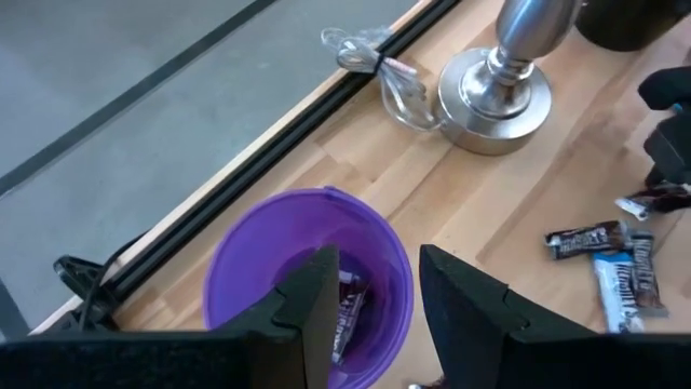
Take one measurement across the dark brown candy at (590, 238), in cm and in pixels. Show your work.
True span ~ 8.0 cm
Edge pixels: (548, 245), (628, 233)
Span in the image = sqrt((628 - 548)**2 + (245 - 233)**2) = 81 px
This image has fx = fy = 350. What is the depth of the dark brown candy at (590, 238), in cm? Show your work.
Distance = focal length * true span / span in the image = 350 * 8.0 / 81 = 34.6 cm
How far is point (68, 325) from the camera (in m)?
0.327
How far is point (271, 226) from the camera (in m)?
0.291
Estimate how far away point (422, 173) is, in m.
0.393
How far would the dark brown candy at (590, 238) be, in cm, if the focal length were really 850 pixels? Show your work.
Distance = focal length * true span / span in the image = 850 * 8.0 / 81 = 84.0 cm
